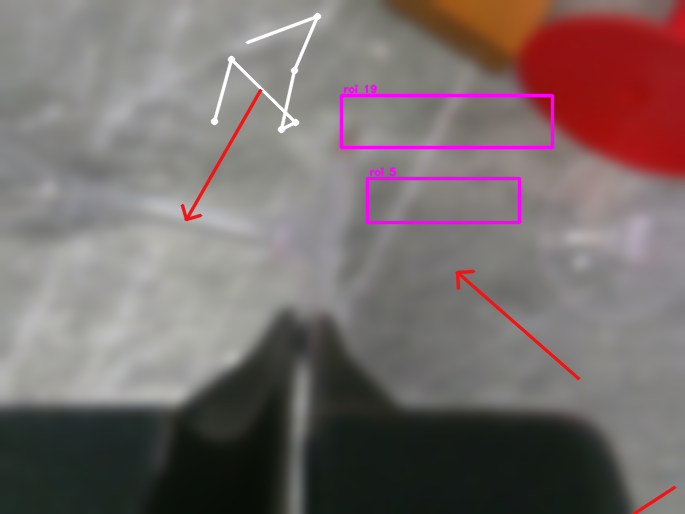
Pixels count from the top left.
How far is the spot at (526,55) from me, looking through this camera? roughly 16.7 centimetres
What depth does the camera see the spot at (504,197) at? roughly 19.5 centimetres
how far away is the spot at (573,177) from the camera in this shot roughly 19.7 centimetres
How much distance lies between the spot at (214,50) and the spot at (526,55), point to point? roughly 11.2 centimetres
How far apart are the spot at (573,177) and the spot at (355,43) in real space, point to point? roughly 10.0 centimetres
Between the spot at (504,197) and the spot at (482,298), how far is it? roughly 4.0 centimetres
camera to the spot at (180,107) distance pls roughly 18.3 centimetres
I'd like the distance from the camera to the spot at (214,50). roughly 18.3 centimetres
